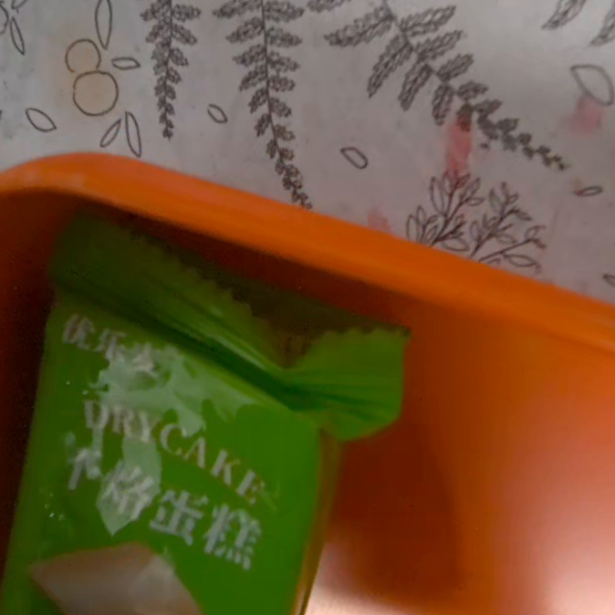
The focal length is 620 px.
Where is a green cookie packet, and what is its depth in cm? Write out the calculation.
Location: (205, 378)
Edges: (22, 481), (312, 579)
Apparent size = √((312 - 22)² + (579 - 481)²) = 306 px
True size ≈ 4.3 cm
Distance from the camera = focal length × true size / apparent size = 620 × 4.3 / 306 = 8.7 cm
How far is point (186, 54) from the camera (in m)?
0.111
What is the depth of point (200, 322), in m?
0.083
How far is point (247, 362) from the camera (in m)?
0.083
